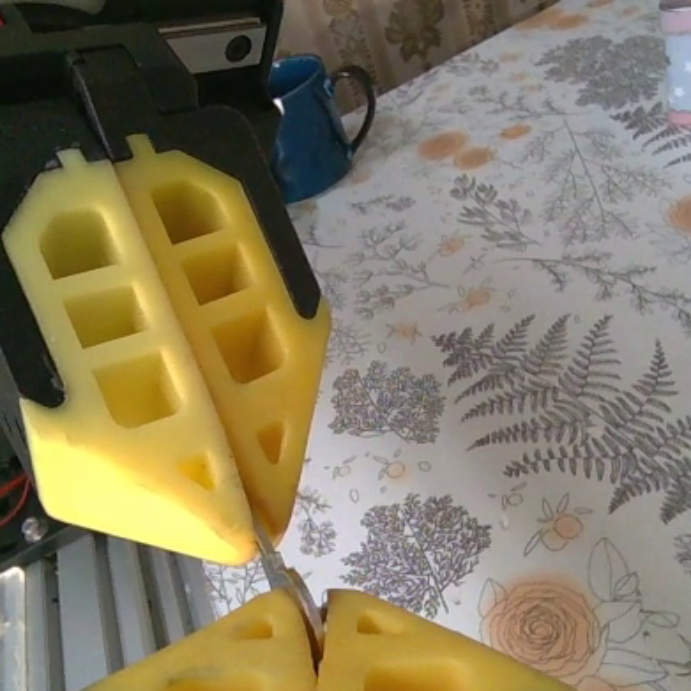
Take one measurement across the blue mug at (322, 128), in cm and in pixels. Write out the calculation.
Physical size ≈ 9.2 cm
Opposite edges: (321, 62), (324, 189)
Size in the image = √((324 − 321)² + (189 − 62)²) = 127 px
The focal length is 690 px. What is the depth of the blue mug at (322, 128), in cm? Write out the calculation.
Depth = focal length × physical size ÷ size in the image = 690 × 9.2 ÷ 127 = 50.0 cm
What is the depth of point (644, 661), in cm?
22.6
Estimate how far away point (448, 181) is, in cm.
49.1
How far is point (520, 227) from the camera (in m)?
0.421
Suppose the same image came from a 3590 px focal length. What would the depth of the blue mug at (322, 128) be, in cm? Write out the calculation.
Depth = focal length × physical size ÷ size in the image = 3590 × 9.2 ÷ 127 = 260.1 cm
